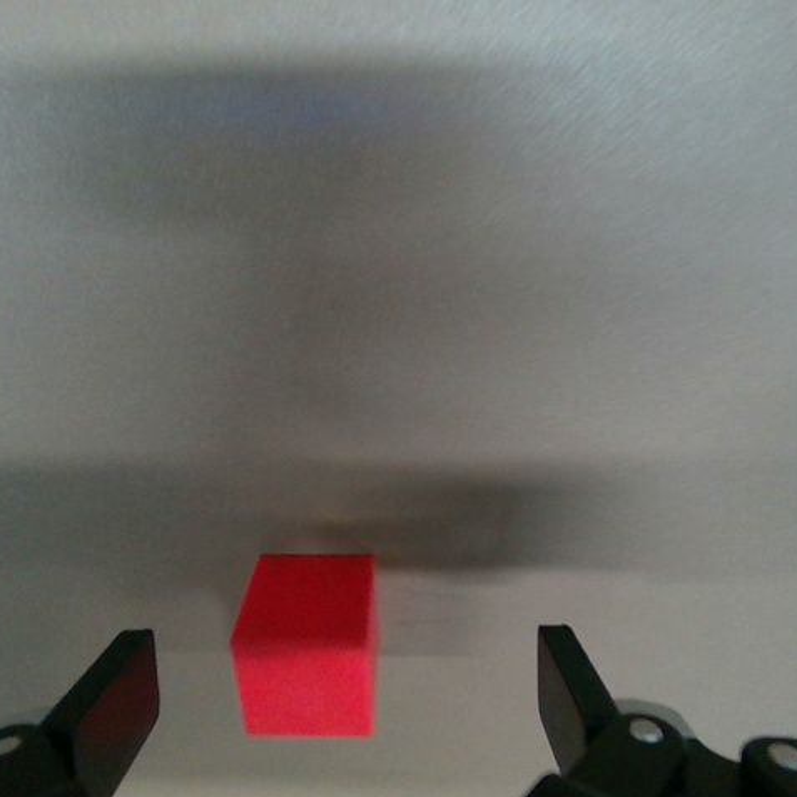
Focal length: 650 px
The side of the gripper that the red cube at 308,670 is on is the left.
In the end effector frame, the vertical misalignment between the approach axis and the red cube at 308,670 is 0.8 cm down.
